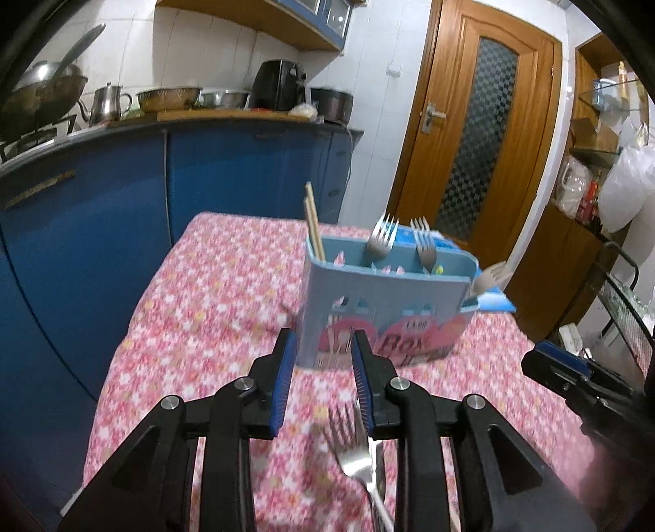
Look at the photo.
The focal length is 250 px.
How much farther the wooden door near (483, 135) is than the light-blue utensil box near (385, 311) from the camera: 0.835 meters.
The distance from the camera to the metal fork near (356, 454) is 0.160 meters.
The scene depth at pixel (333, 196) is 1.411 meters.
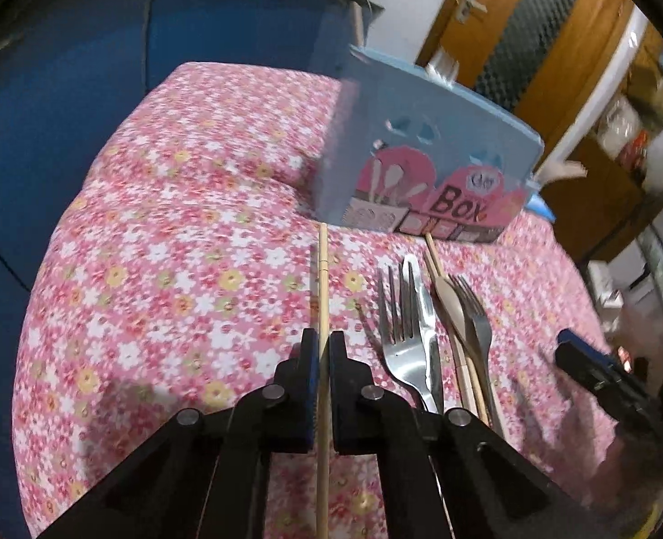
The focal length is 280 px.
The distance from the camera to the steel fork near (399, 328) is 0.152 meters.
The scene depth at the blue utensil box near (419, 161) is 0.154 meters.
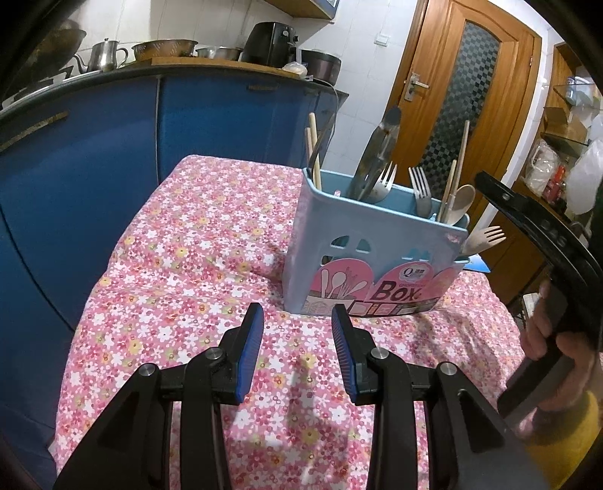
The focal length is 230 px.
The distance from the camera to the metal utensil near (373, 158) is 0.178 meters.
The scene depth at the pale spoon near (462, 202) is 0.211 meters.
